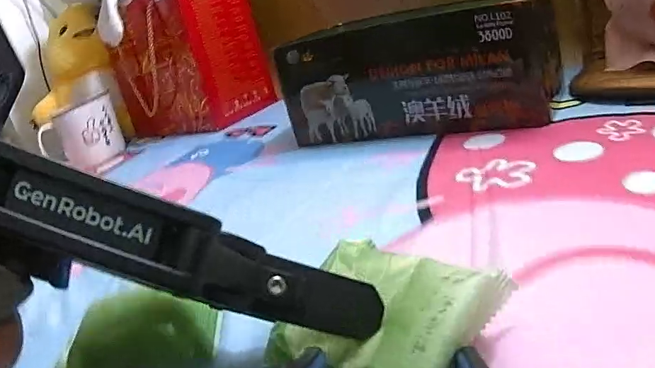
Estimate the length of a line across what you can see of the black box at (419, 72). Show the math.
True size ≈ 8.5 cm
Opposite edges: (412, 10), (426, 133)
Size in pixels = √((426 − 412)² + (133 − 10)²) = 124 px
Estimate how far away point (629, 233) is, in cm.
19.7
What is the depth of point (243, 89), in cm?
57.1
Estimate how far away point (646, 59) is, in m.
0.366
